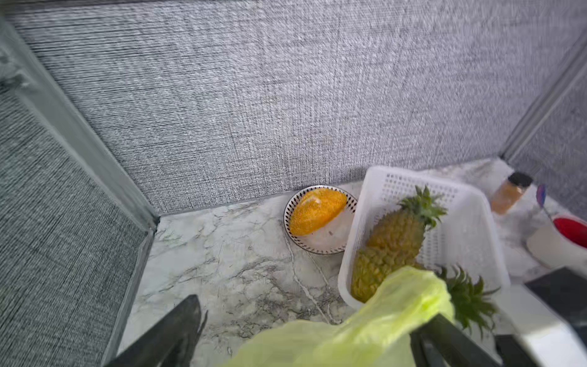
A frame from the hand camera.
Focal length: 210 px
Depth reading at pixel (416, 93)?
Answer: 508 mm.
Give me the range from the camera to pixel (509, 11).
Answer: Estimated at 419 mm.
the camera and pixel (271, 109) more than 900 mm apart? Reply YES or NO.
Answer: NO
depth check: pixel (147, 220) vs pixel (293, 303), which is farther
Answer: Pixel (147, 220) is farther.
